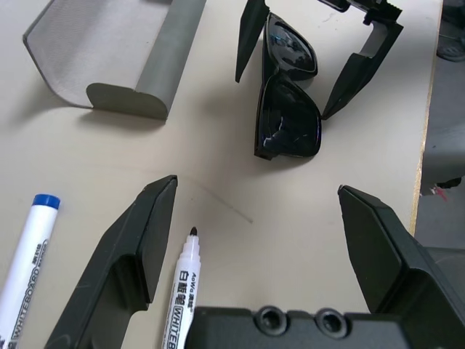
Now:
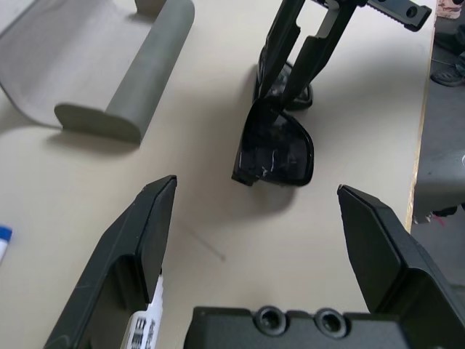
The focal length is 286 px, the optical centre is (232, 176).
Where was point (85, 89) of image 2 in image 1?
[109, 70]
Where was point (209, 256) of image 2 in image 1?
[237, 218]
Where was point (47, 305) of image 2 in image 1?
hidden
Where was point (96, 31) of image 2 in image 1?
[114, 13]
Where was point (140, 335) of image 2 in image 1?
[185, 284]
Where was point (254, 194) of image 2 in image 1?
[273, 165]
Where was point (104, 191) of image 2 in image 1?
[138, 164]
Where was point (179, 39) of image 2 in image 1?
[195, 19]
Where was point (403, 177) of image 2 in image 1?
[412, 145]
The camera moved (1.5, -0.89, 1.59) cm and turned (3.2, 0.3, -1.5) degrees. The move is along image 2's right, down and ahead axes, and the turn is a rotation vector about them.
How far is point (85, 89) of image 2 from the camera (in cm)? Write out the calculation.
Same point in image 1: (109, 70)
Lens distortion: small
With the camera's turn undone = (109, 70) rotated by (-3.2, -0.3, 1.5) degrees = (112, 84)
Disparity in x = 112 − 85 = 27 px
Pixels from centre = 112 − 232 = -120 px
Depth = (focal length × move right − pixels from centre × move ahead) ÷ disparity = (286 × 1.5 − (-120) × 1.59) ÷ 27 = (429 − (-190.8)) ÷ 27 = 619.8 ÷ 27 = 23.0 cm
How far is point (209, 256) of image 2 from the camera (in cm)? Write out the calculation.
Same point in image 1: (237, 218)
Lens distortion: small
With the camera's turn undone = (237, 218) rotated by (-3.2, -0.3, 1.5) degrees = (234, 235)
Disparity in x = 234 − 209 = 25 px
Pixels from centre = 234 − 232 = 2 px
Depth = (focal length × move right − pixels from centre × move ahead) ÷ disparity = (286 × 1.5 − 2 × 1.59) ÷ 25 = (429 − 3.18) ÷ 25 = 425.82 ÷ 25 = 17.0 cm
